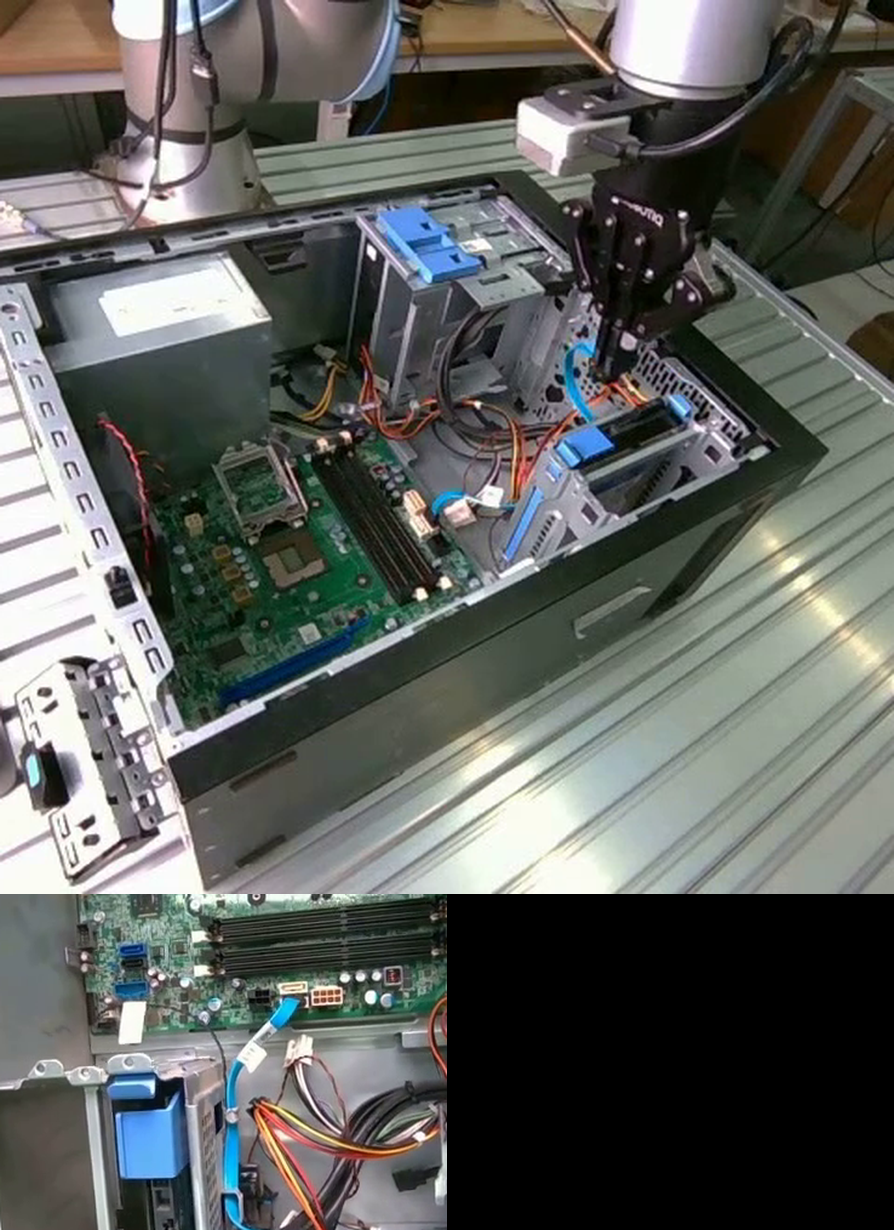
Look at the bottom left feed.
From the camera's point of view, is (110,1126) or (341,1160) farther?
(341,1160)

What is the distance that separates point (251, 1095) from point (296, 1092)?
30mm

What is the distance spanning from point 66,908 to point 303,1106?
0.203 meters

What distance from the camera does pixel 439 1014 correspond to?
302 millimetres

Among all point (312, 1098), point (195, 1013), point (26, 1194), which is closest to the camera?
point (26, 1194)

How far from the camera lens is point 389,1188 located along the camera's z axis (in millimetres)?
324

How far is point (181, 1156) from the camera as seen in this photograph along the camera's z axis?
0.186 m

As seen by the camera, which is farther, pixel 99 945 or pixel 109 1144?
pixel 99 945

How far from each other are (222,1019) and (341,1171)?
121 mm

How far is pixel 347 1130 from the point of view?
27.6 cm

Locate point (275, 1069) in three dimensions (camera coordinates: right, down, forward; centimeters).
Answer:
(3.5, 0.5, 32.2)

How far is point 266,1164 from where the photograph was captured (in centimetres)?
33.2

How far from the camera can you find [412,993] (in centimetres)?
29.8

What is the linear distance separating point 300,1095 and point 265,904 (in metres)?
0.122

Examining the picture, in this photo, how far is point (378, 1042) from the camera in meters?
0.314

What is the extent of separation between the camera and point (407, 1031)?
1.002 ft

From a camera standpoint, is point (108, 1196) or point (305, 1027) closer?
point (108, 1196)

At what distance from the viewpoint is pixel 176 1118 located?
0.604ft

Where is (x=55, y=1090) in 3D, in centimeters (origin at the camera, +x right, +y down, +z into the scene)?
(-10.1, 1.7, 28.4)

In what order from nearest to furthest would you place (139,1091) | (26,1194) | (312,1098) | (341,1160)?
(139,1091) → (26,1194) → (341,1160) → (312,1098)

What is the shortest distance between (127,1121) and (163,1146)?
0.054 ft

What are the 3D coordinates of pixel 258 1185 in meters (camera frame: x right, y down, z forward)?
(0.023, 0.080, 0.308)

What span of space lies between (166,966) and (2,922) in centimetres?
10.6
